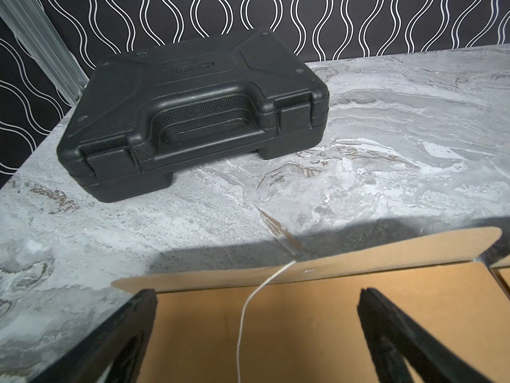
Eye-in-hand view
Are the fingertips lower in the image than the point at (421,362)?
no
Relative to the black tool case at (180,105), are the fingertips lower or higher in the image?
lower
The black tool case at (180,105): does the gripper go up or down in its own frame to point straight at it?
up
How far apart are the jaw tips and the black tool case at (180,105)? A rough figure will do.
0.17 metres
